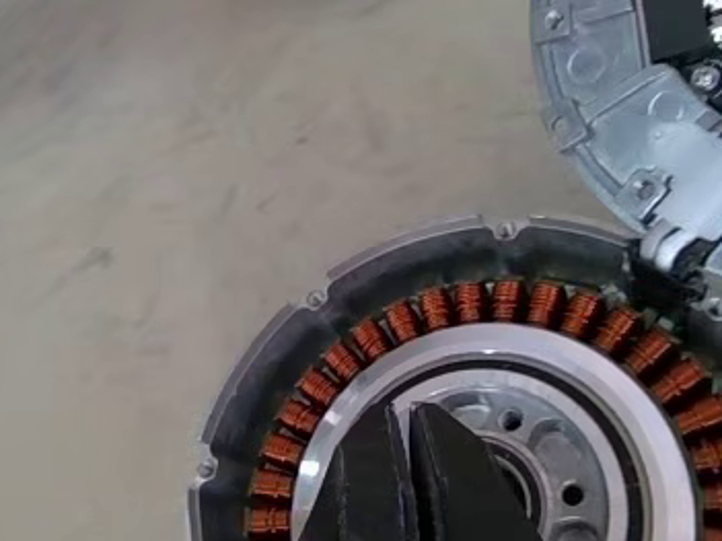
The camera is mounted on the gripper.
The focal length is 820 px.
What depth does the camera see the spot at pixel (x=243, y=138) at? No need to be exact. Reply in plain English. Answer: Along the camera's viewing axis, the spot at pixel (x=243, y=138) is 21 cm out.
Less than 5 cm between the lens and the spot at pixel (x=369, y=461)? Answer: nope
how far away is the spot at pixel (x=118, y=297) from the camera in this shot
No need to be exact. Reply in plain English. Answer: Relative to the camera, the spot at pixel (x=118, y=297) sits at a depth of 20 cm.
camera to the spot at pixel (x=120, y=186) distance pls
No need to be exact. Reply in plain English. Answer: Relative to the camera, the spot at pixel (x=120, y=186) sits at a depth of 22 cm.
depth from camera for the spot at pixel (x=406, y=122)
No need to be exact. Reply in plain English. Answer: The depth of the spot at pixel (x=406, y=122) is 19 cm.
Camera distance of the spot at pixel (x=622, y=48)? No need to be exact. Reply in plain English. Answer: Seen from the camera, the spot at pixel (x=622, y=48) lies at a depth of 13 cm.
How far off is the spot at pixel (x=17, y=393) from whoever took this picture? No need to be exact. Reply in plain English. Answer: The depth at the spot at pixel (x=17, y=393) is 20 cm.
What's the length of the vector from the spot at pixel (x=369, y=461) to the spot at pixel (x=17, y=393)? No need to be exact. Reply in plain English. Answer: In the real scene, the spot at pixel (x=369, y=461) and the spot at pixel (x=17, y=393) are separated by 15 cm, point to point.
